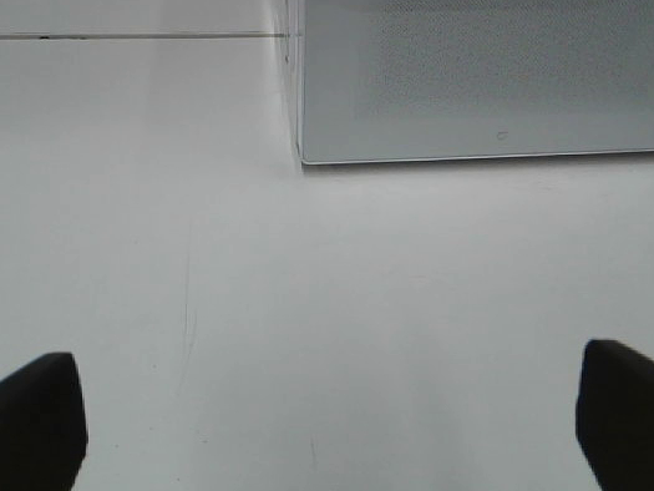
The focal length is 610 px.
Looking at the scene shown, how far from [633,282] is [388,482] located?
25.7cm

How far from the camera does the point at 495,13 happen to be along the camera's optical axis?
1.492ft

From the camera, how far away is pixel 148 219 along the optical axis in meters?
0.52

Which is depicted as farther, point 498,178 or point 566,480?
point 498,178

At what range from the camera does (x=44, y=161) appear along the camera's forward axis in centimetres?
57.1

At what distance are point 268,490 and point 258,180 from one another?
10.90 inches

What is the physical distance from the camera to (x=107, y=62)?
0.68 metres

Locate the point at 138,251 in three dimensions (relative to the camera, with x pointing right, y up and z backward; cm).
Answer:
(-15.2, -0.4, -50.0)

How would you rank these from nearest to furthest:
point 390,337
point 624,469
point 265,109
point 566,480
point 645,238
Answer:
1. point 624,469
2. point 566,480
3. point 390,337
4. point 645,238
5. point 265,109

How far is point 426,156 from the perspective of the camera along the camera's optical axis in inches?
21.94

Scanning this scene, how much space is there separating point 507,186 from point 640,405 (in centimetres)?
47.8

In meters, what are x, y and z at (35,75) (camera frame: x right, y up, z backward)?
(-0.316, 0.185, -0.665)

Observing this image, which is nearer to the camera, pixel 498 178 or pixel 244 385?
pixel 244 385

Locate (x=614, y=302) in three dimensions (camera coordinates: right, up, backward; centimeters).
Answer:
(21.9, -4.3, -47.4)

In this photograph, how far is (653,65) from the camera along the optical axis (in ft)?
1.66

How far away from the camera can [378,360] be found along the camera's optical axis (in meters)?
0.43

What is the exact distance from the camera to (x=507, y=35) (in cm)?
47.1

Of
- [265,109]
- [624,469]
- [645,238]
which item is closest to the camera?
[624,469]

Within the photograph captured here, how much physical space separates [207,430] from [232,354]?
56 millimetres

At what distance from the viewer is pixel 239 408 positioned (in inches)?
16.13

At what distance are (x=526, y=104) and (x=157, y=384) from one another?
371 mm

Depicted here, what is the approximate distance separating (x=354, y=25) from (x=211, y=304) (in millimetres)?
233

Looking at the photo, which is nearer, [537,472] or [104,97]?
[537,472]
